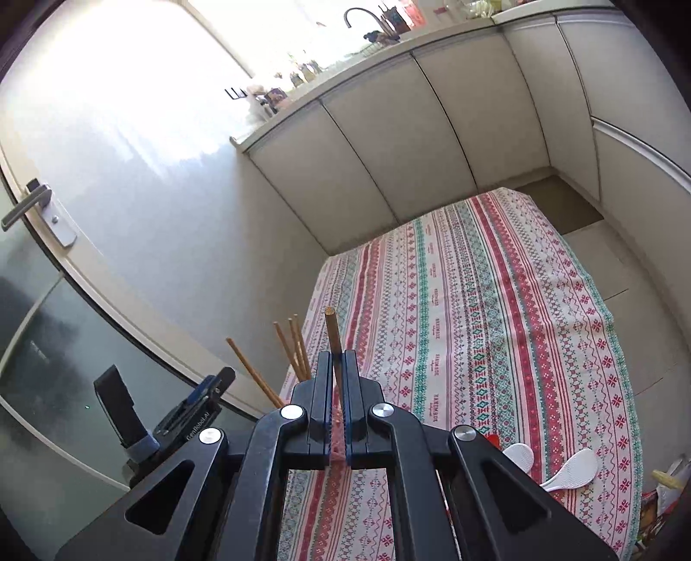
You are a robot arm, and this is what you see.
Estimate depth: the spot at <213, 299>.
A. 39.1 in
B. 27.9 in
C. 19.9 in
B. 27.9 in
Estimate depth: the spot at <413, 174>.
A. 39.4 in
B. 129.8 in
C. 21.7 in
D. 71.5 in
A. 39.4 in
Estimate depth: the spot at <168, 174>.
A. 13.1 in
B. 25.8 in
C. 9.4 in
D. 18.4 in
B. 25.8 in
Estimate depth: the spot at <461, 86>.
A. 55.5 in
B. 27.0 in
B. 27.0 in
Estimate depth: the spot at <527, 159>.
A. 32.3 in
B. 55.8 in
A. 32.3 in
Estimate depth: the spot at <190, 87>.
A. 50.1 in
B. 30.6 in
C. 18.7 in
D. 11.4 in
B. 30.6 in
